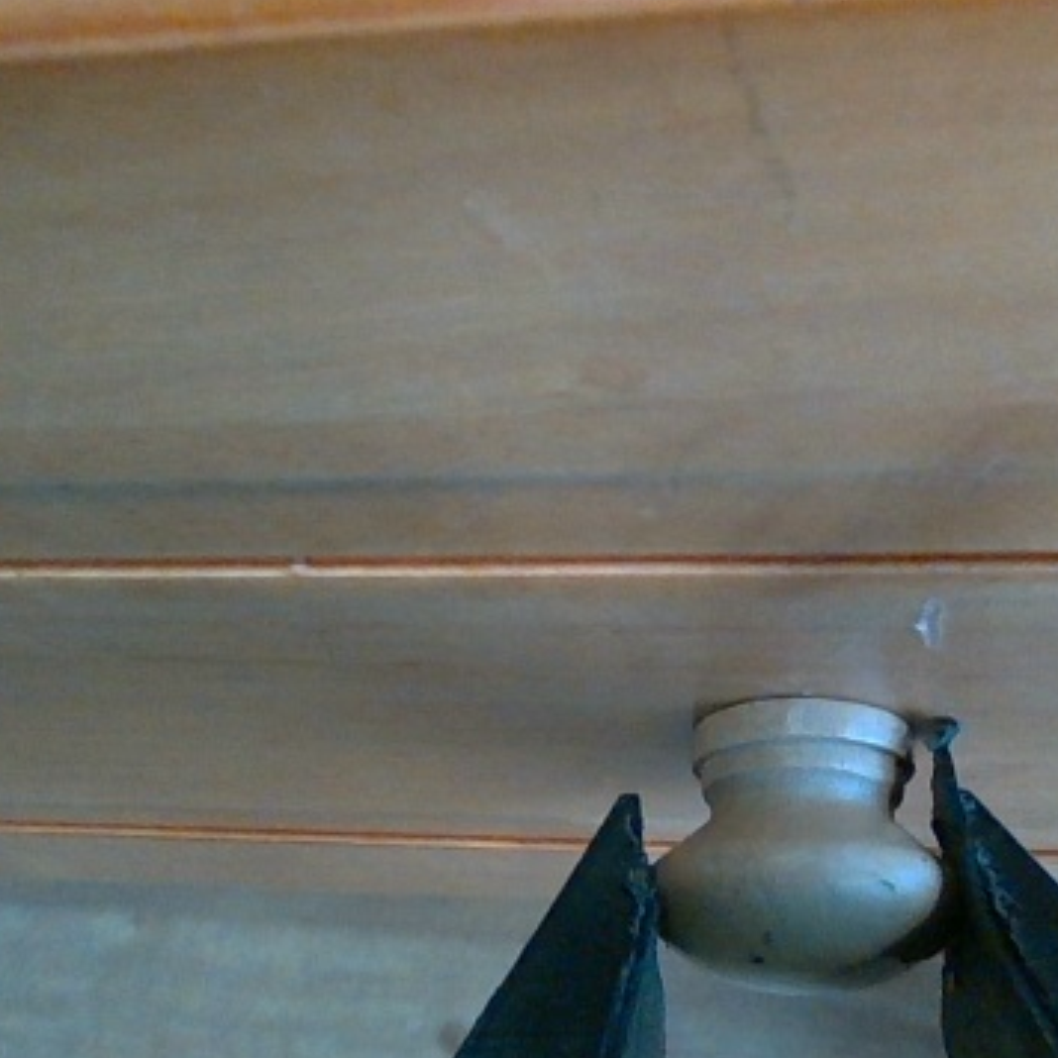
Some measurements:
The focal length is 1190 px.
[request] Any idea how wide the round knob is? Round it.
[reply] ~2cm.
